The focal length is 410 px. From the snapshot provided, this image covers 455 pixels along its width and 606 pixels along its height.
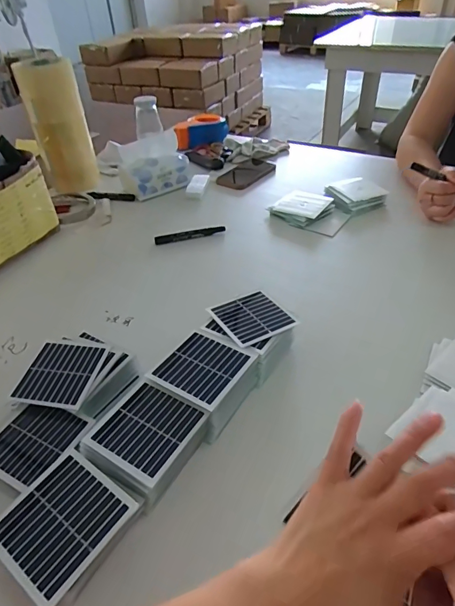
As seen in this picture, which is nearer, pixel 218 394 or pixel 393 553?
pixel 393 553

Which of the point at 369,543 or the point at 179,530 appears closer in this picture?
the point at 369,543

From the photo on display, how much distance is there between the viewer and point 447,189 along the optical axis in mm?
700

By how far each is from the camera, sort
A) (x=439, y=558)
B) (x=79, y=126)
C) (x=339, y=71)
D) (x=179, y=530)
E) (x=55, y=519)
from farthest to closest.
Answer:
(x=339, y=71) → (x=79, y=126) → (x=179, y=530) → (x=55, y=519) → (x=439, y=558)

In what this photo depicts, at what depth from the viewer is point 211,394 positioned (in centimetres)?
42.0

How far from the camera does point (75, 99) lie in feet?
2.810

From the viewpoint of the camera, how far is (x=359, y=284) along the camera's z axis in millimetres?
687

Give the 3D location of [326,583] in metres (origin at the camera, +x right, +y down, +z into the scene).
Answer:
(0.061, 0.172, 0.248)

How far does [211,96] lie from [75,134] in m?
1.983

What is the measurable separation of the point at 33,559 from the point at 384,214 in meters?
0.759

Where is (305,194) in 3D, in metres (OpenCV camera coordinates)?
(0.154, -0.215, 0.814)

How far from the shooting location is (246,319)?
512mm

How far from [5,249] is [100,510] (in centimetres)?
51.5

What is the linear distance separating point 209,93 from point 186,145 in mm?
1755

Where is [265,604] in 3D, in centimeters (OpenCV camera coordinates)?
(2.3, 18.4, 24.7)

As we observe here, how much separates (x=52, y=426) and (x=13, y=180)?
42.3 centimetres

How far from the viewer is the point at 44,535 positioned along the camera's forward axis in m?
0.326

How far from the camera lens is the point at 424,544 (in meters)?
0.237

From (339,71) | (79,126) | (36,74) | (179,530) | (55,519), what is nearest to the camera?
(55,519)

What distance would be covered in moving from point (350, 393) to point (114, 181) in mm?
756

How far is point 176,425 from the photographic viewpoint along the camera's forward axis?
0.407 metres

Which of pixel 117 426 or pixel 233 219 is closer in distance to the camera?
pixel 117 426

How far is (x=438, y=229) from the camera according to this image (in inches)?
28.66
